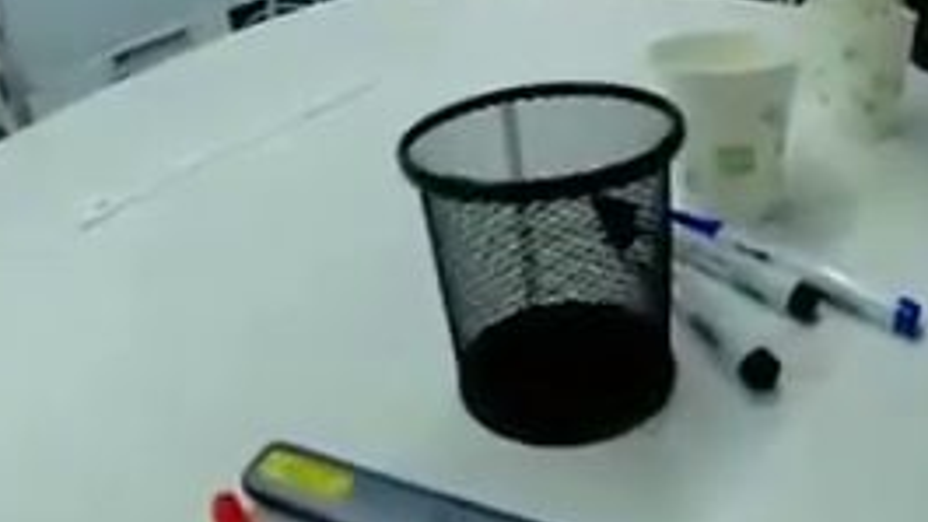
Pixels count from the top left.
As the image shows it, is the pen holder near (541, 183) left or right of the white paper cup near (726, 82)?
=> left
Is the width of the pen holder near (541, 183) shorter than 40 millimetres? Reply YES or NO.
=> NO.
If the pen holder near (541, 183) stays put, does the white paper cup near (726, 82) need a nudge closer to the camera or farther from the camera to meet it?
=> closer
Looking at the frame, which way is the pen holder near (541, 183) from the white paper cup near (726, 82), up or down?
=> down
